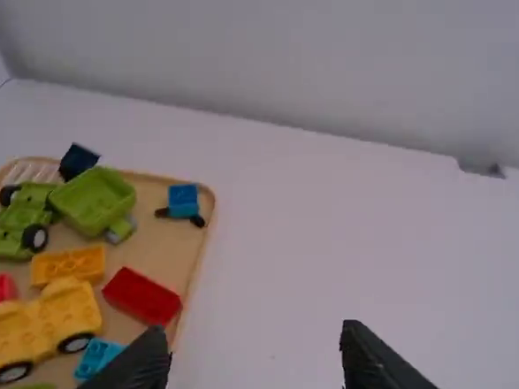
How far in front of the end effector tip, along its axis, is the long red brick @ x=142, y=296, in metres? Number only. 0.175
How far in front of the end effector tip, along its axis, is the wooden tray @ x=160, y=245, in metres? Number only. 0.249
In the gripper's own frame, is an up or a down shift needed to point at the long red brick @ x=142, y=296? down
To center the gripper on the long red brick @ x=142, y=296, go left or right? left
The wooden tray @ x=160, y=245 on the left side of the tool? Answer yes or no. Yes.
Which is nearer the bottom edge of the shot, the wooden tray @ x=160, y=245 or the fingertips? The fingertips.
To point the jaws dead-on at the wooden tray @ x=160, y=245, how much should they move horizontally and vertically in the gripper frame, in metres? left: 0.101, down: 0.120
